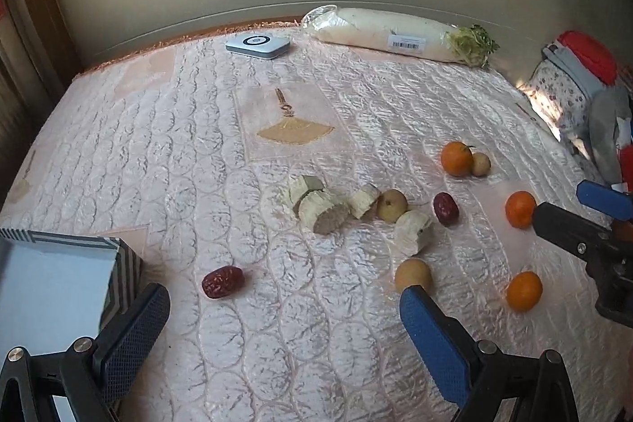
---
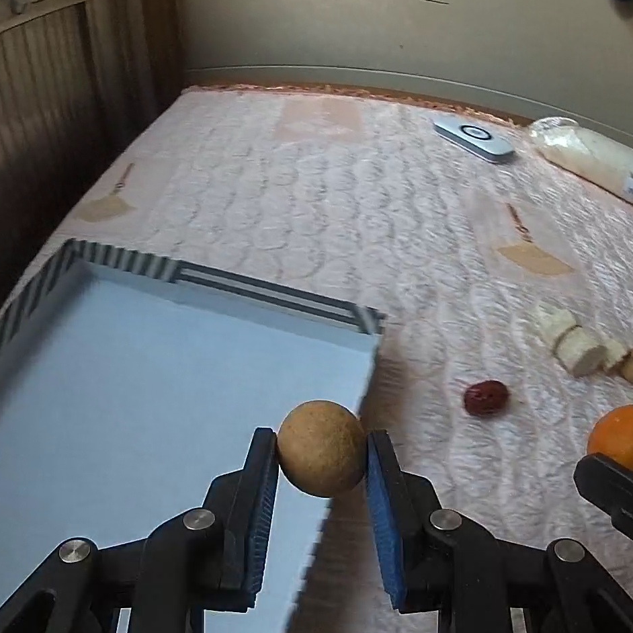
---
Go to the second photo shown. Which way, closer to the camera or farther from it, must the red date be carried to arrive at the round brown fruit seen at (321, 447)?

Closer.

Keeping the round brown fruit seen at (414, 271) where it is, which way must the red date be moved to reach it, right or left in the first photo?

Right.

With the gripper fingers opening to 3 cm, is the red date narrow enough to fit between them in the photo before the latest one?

Yes.

